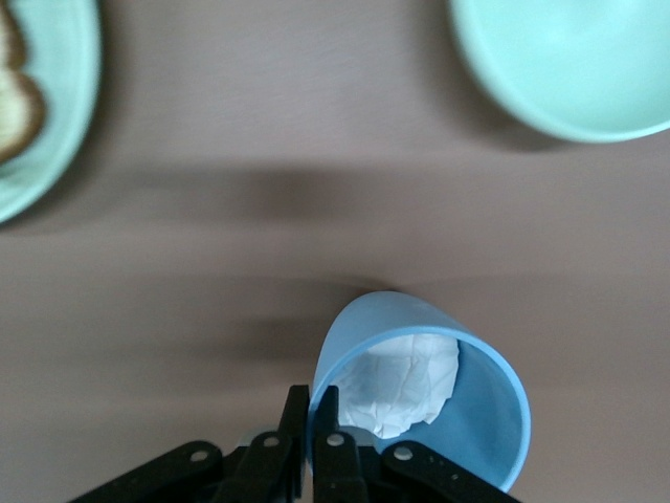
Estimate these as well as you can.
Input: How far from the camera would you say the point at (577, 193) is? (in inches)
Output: 9.0 inches.
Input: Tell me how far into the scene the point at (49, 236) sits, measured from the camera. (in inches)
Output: 8.6 inches or so.
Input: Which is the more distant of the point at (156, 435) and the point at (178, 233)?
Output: The point at (156, 435) is farther.
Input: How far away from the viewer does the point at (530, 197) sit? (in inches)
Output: Close to 9.0 inches.
